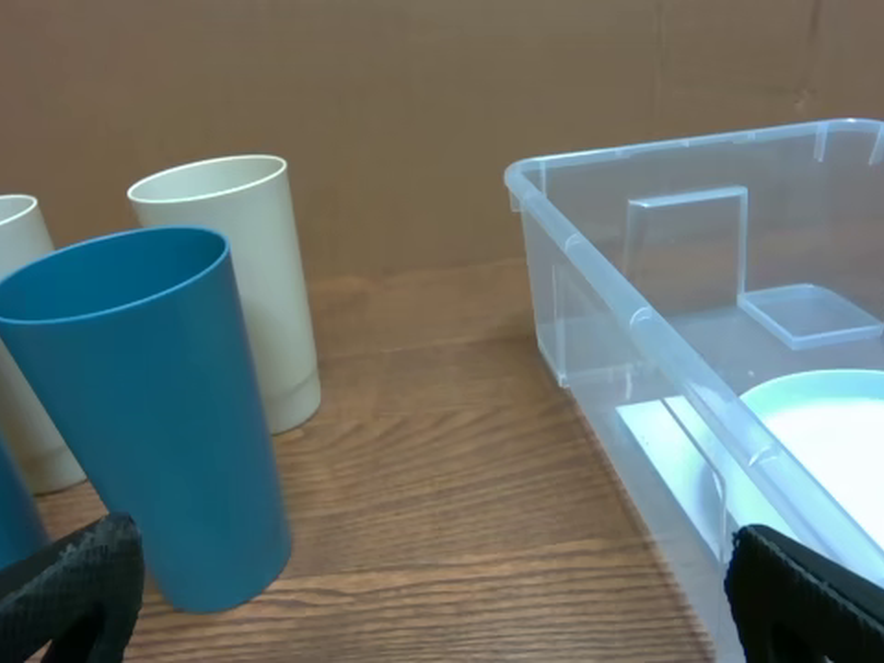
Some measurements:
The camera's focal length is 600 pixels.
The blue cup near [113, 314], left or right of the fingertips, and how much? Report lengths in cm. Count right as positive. -10.9
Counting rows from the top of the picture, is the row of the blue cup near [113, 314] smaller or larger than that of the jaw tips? smaller
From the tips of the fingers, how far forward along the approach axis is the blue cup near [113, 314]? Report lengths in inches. 4.4
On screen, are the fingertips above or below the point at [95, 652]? above
